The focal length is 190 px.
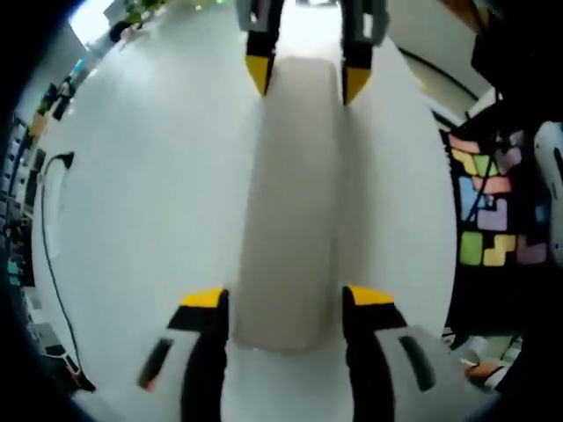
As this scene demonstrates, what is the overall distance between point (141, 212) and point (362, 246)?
18.7cm

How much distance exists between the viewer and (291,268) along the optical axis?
0.300 ft

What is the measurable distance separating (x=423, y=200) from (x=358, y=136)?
0.269 feet

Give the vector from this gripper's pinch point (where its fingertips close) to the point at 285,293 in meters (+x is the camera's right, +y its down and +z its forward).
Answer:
(0.001, -0.006, -0.036)

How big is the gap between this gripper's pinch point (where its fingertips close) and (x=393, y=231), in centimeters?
9.0

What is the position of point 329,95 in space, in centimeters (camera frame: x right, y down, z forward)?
(3.3, -8.9, 12.4)

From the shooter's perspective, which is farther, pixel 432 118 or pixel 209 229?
pixel 432 118

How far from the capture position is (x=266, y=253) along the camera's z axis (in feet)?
0.308

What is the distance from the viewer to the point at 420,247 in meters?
0.122

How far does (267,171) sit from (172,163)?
9.6 cm

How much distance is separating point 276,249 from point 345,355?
107 mm

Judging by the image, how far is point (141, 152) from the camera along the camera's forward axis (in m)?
0.139

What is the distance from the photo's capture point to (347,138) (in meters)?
0.141

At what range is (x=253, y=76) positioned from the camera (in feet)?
0.402

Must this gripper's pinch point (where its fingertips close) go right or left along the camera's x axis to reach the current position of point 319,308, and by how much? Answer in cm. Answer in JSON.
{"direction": "right", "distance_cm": 2.0}

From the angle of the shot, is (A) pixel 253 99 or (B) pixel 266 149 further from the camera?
(A) pixel 253 99

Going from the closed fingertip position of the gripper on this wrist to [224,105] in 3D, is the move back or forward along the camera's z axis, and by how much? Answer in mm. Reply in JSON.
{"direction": "forward", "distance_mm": 24}

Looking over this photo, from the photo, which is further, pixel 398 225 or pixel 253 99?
pixel 253 99

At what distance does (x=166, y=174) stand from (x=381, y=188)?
0.591 feet

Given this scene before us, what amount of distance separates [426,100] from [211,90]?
0.265 metres

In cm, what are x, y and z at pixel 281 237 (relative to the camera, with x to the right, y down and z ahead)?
(-0.3, 1.6, 9.6)

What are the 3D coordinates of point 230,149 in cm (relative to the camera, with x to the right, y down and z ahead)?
(-4.6, -4.7, 13.8)

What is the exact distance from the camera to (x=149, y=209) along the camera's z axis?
0.127 m

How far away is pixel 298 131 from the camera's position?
113 mm

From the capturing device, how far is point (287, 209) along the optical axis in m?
0.099
